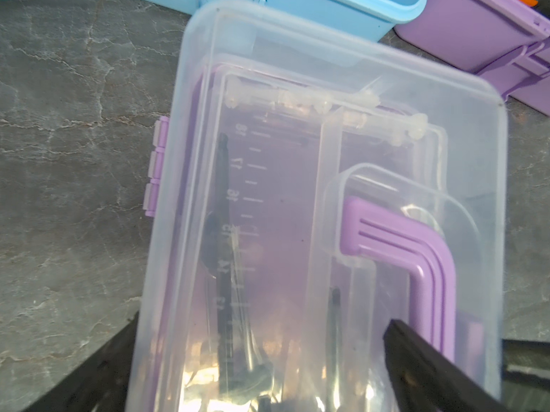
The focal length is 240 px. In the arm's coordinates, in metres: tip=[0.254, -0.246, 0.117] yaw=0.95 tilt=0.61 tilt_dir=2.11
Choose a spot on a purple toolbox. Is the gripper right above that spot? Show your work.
Purple toolbox: at (476, 26)
Where the gripper would land: (223, 277)
Offset right in the image ≈ 0.212 m
Offset up in the image ≈ 0.201 m
Image right, in the arm's axes = (cos(yaw), sin(yaw)) = (cos(0.95), sin(0.95)) = (0.582, 0.813)
Image up, in the arm's axes = (-sin(yaw), cos(yaw)) = (-0.813, 0.582)
Move = offset right · image right + offset up · image up = 0.212 · (0.582, 0.813) + 0.201 · (-0.813, 0.582) = (-0.040, 0.289) m
Goal = tip + move = (0.254, -0.246) + (-0.040, 0.289) = (0.214, 0.043) m
Length of the move = √((-0.040)² + 0.289²) = 0.292 m
Lined up (within 0.02 m)? 0.292 ≥ 0.02, so no
